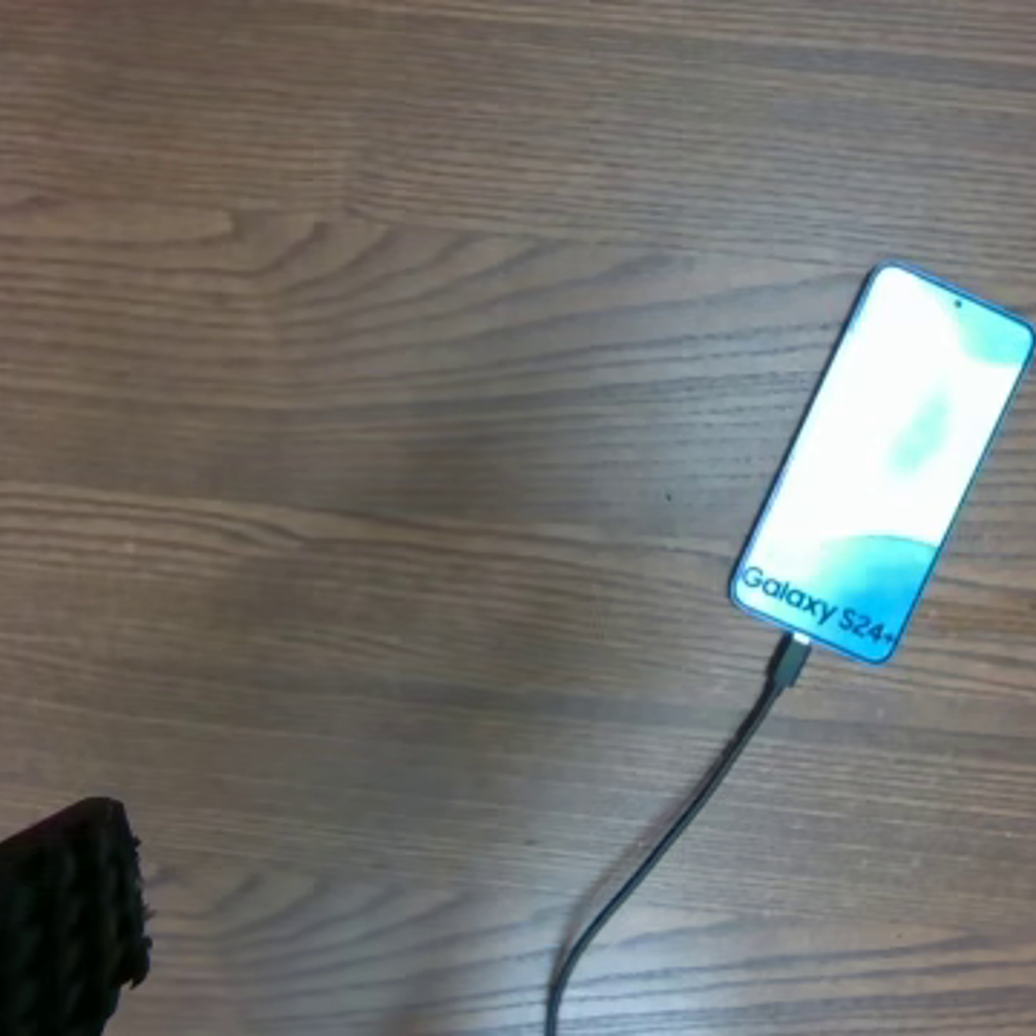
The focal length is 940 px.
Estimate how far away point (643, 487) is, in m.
0.401
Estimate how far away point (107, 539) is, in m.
0.401
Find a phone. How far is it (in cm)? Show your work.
Position in the image: (925, 372)
Edges: (804, 634), (961, 292)
Size in the image = sqrt((961 - 804)^2 + (634 - 292)^2) = 376 px
True size: about 15.7 cm
Distance = focal length * true size / size in the image = 940 * 15.7 / 376 = 39.2 cm
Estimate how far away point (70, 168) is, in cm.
39.3
